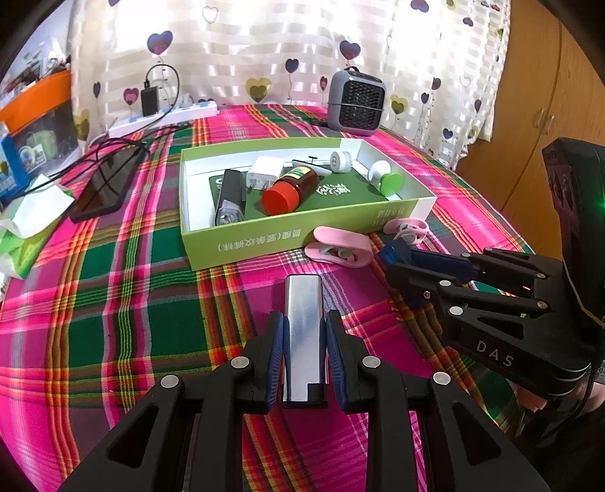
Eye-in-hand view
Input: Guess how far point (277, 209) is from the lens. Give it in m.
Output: Roughly 0.185m
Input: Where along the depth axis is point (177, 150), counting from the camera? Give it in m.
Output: Roughly 0.278m
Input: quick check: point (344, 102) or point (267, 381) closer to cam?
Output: Point (267, 381)
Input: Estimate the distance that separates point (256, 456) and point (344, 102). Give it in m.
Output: Roughly 0.479m
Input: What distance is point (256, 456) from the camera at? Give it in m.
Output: Roughly 0.082m
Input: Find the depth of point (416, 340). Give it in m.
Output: Roughly 0.139m
